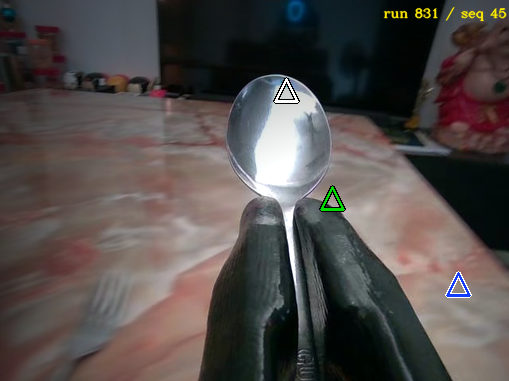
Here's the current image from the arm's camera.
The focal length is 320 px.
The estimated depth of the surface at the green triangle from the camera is 38 centimetres.
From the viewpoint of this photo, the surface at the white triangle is 13 centimetres away.
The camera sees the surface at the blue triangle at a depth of 25 centimetres.
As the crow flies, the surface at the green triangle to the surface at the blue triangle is 16 centimetres.
